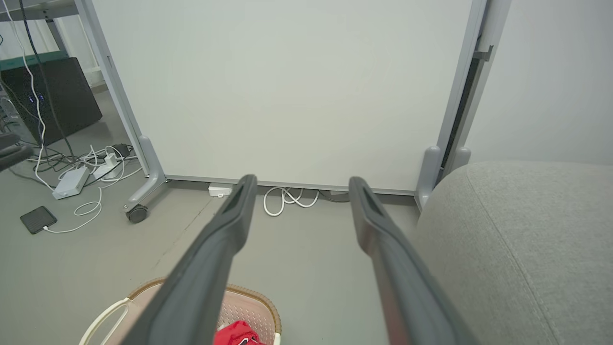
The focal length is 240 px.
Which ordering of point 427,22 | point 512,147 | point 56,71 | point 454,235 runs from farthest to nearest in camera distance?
point 56,71
point 512,147
point 427,22
point 454,235

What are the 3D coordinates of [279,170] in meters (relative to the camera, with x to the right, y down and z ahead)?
(-0.083, -0.003, 0.802)

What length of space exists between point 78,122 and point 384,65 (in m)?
2.211

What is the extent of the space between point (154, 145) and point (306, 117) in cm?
57.4

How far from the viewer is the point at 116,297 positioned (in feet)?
1.884

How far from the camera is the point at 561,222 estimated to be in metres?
0.248

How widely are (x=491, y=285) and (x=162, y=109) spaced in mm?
896

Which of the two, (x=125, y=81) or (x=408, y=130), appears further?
(x=125, y=81)

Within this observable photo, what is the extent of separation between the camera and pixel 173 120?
769 mm

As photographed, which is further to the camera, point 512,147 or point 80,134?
point 80,134

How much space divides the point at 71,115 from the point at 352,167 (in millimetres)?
2099

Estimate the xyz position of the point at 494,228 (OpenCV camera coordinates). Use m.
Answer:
(0.235, 0.070, 0.282)

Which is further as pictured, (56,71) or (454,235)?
(56,71)

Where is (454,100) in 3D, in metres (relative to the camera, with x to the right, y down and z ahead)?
(0.383, -0.182, 0.587)

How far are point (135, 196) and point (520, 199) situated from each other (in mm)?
1006

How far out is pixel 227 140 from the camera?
2.535ft

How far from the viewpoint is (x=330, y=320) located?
0.515 meters

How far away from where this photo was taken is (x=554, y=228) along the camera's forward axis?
0.804 feet

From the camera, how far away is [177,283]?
0.060 m

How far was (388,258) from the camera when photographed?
69 mm

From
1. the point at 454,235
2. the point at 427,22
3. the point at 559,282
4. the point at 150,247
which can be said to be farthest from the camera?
the point at 150,247

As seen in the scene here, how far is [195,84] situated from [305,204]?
520 millimetres

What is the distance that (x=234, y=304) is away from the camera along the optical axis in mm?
434
